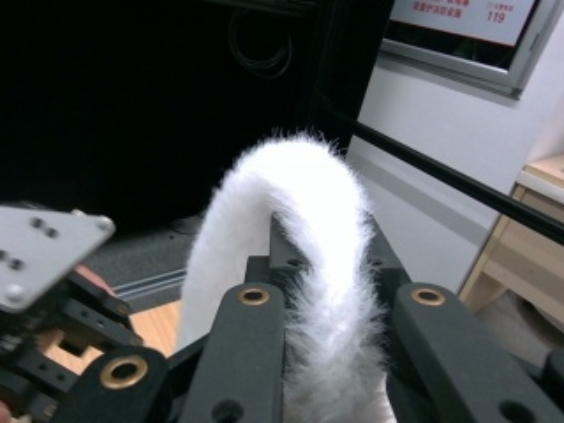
1. What's the distance to the white fur at (328, 291) from the camera position in cm? No need to be exact.
8 centimeters
2. What is the distance between the camera and the spot at pixel (457, 212) in cm? No need to be exact.
136 centimeters
3. Which sits further from the lens, the spot at pixel (29, 30) or the spot at pixel (457, 346)?
the spot at pixel (29, 30)
